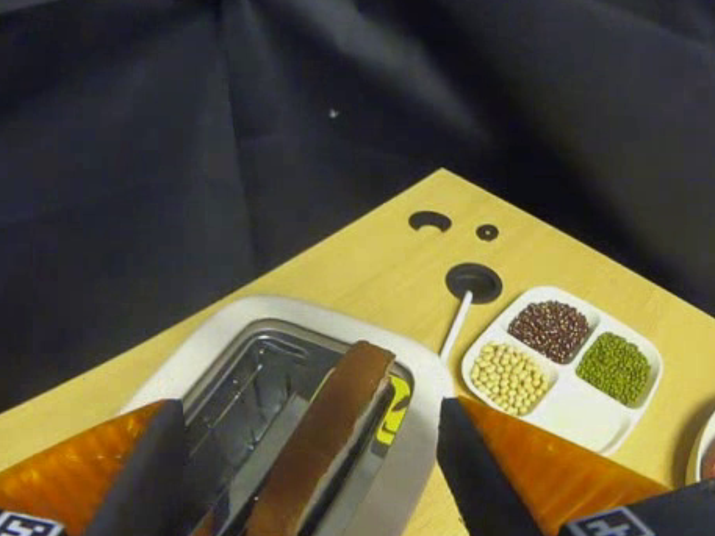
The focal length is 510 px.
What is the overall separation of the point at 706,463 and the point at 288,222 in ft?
2.36

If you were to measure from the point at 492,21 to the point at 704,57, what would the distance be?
23.8cm

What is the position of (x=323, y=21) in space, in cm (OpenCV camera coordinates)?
(-4.3, -38.6, 62.5)

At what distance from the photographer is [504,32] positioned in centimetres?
48.3

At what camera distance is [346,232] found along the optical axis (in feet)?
1.71

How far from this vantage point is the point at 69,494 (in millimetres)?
89

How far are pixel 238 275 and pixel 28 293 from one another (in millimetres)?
386

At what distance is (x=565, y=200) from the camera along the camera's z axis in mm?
563

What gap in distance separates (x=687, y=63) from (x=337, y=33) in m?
0.46

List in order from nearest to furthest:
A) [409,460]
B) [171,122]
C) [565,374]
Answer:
[409,460] < [565,374] < [171,122]

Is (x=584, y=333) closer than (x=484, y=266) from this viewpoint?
Yes

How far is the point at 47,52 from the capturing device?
1.632ft

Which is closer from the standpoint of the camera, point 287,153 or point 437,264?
point 437,264

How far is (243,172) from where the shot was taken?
2.679ft

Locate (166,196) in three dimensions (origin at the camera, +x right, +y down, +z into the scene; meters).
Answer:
(-0.297, -0.124, 0.754)

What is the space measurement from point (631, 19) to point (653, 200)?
215 mm

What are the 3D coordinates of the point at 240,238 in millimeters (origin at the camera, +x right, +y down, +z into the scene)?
(-207, -58, 890)

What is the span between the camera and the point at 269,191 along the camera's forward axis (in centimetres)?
82.2

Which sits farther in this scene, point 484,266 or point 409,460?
point 484,266

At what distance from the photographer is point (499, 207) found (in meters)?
0.57

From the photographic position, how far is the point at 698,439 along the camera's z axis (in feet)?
1.06

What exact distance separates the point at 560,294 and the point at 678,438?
19.0 cm

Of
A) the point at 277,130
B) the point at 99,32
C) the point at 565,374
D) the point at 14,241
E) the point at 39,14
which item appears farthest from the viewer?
the point at 277,130
